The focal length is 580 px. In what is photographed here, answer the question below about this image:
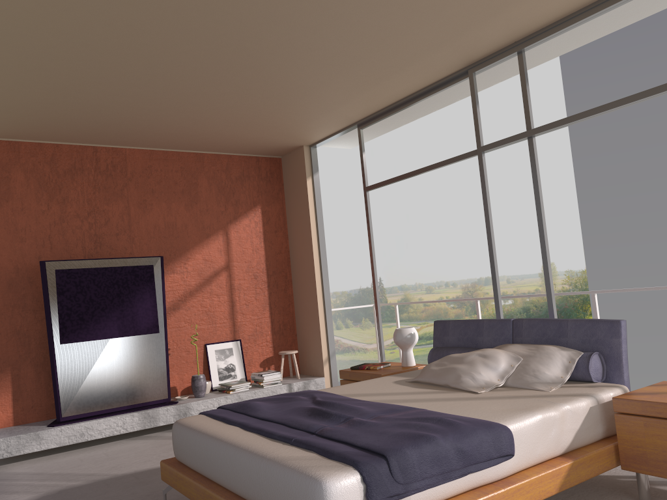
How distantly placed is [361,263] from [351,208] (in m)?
2.36

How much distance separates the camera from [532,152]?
4.64m

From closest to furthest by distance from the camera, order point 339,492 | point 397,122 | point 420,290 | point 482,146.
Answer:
point 339,492, point 482,146, point 397,122, point 420,290

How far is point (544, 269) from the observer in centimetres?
459

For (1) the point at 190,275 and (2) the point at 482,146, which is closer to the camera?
(2) the point at 482,146

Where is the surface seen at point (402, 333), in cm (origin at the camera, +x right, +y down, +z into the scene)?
(61, 74, 508)

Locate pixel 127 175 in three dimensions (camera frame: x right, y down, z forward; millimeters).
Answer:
(-2337, -848, 6568)

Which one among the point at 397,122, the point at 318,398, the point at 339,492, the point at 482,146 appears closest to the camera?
the point at 339,492

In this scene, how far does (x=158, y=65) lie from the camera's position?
177 inches

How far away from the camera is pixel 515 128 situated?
23802 mm

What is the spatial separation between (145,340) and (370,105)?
3383 mm

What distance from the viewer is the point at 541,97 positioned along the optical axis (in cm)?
2377

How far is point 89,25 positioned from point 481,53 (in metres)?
3.04

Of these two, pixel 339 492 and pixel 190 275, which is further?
pixel 190 275

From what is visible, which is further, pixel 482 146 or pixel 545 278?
pixel 482 146

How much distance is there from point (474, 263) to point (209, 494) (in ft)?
70.7

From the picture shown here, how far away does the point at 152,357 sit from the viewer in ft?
19.8

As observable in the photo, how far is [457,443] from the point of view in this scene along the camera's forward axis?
2565 mm

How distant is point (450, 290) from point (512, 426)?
21.1 m

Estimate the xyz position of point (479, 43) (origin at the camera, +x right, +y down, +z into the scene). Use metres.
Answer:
(1.18, -1.66, 4.65)

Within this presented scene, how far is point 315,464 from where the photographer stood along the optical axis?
2.42 m

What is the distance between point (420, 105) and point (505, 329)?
9.10 feet

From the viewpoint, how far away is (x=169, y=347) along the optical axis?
6606 mm
